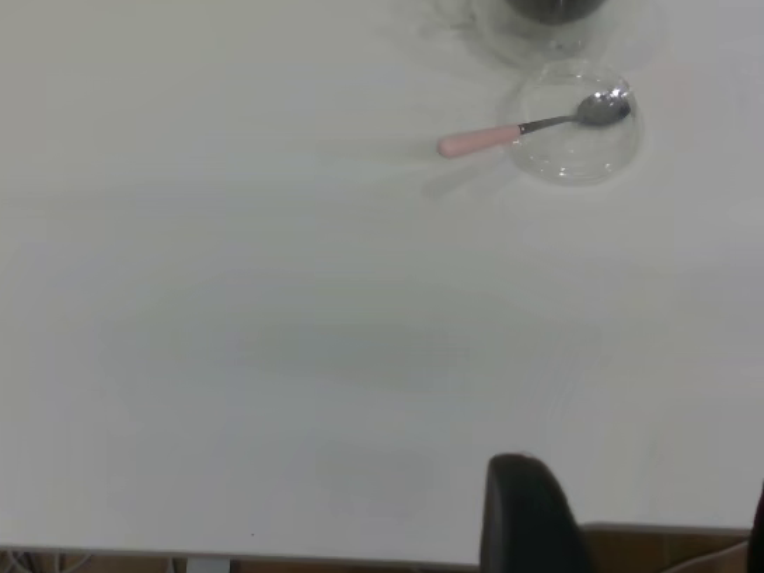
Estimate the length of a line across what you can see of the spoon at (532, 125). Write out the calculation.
Actual size ≈ 12.7 cm
Opposite edges: (437, 150), (628, 102)
Apparent size = √((628 - 437)² + (150 - 102)²) = 197 px
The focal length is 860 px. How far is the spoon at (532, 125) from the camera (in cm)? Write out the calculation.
Depth = focal length × actual size / apparent size = 860 × 12.7 / 197 = 55.4 cm
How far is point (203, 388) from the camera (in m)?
0.490
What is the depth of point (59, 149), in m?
0.563
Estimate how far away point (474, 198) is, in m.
0.536
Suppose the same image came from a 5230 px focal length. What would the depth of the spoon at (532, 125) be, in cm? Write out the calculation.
Depth = focal length × actual size / apparent size = 5230 × 12.7 / 197 = 337.2 cm
